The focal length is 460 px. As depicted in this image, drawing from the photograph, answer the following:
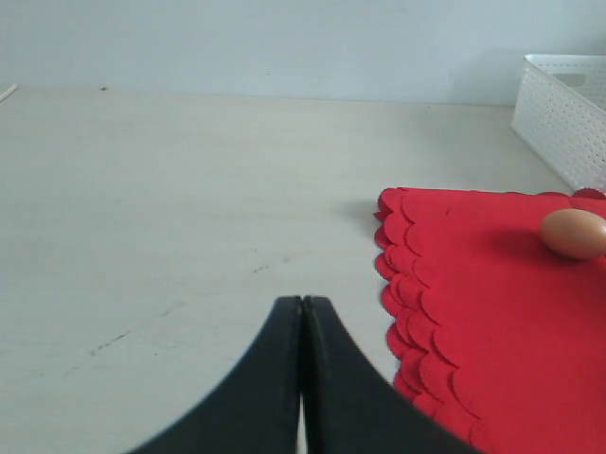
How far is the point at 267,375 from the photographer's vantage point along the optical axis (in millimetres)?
79

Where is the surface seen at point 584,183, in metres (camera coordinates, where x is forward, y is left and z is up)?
(0.480, -0.289, 0.024)

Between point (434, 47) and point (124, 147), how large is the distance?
1.356 ft

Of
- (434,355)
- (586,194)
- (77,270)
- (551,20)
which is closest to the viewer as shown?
(434,355)

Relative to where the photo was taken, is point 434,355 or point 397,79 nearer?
point 434,355

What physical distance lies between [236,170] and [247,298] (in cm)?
18.5

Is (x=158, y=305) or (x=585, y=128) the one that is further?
(x=585, y=128)

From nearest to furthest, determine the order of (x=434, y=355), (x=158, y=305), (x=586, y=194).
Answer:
(x=434, y=355) < (x=158, y=305) < (x=586, y=194)

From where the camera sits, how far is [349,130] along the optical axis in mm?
587

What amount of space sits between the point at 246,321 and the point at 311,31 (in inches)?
16.48

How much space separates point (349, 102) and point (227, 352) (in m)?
0.44

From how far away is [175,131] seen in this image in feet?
1.84

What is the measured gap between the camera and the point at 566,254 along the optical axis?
0.39 meters

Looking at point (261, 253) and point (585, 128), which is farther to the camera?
point (585, 128)

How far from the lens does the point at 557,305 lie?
13.93 inches

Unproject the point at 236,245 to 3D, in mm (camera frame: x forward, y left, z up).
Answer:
(398, 56, -34)

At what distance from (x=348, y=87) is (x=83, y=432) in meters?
0.52

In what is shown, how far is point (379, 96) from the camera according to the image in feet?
2.18

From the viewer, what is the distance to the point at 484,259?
39.0cm

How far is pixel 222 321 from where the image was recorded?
332 millimetres

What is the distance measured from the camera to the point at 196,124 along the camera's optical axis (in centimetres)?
58.2

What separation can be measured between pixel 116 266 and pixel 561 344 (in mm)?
333

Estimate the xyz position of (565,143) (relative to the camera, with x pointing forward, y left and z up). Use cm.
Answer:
(50.5, -28.3, 6.7)
